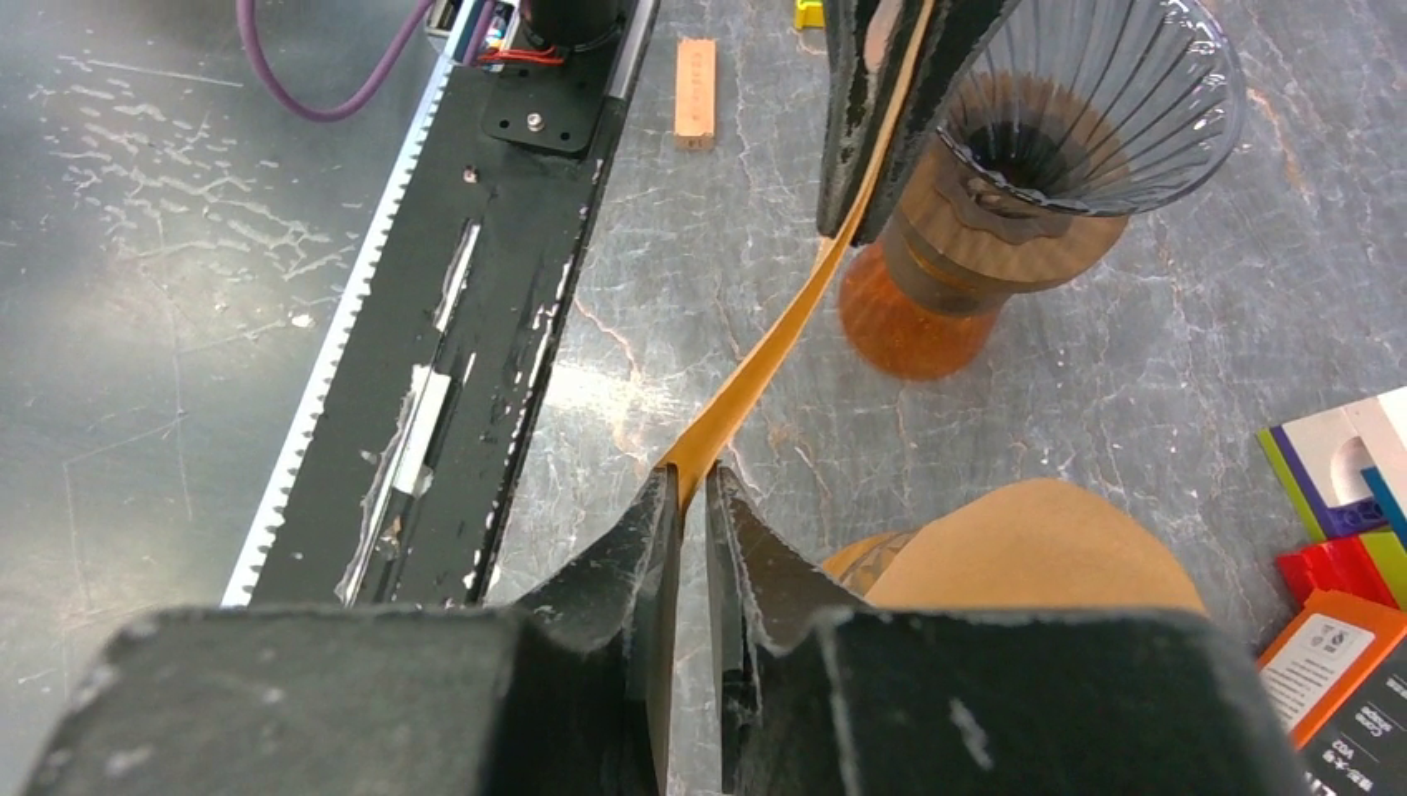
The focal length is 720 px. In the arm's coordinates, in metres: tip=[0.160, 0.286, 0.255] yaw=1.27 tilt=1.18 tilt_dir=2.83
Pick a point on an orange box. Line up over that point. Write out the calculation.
Orange box: pixel (696, 75)
Going straight down, the gripper lands at: (689, 564)
Offset right in the image ≈ 0.005 m
Offset up in the image ≈ 0.305 m
Image right, in the arm's axes = (cos(yaw), sin(yaw)) = (cos(1.27), sin(1.27)) = (0.296, 0.955)
Image up, in the arm's axes = (-sin(yaw), cos(yaw)) = (-0.955, 0.296)
Move = offset right · image right + offset up · image up = 0.005 · (0.296, 0.955) + 0.305 · (-0.955, 0.296) = (-0.290, 0.095) m
Goal = tip + move = (0.160, 0.286) + (-0.290, 0.095) = (-0.130, 0.381) m
Length of the move = √((-0.290)² + 0.095²) = 0.305 m
Lined up before the move (within 0.02 m)? 0.305 ≥ 0.02, so no
